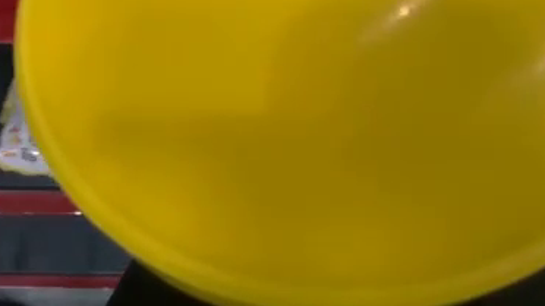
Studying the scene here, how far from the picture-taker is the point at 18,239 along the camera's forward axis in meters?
1.03

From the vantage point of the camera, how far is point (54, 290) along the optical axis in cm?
108.0

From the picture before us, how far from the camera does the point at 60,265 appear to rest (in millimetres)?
1018

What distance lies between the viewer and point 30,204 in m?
0.69

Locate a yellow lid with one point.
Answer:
[356, 84]

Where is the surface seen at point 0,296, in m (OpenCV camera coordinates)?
(-0.589, 0.311, 1.065)

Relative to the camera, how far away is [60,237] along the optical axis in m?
1.03

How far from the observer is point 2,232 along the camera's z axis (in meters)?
1.03

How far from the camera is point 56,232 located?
1.03 metres

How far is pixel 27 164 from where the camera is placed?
66.6 centimetres
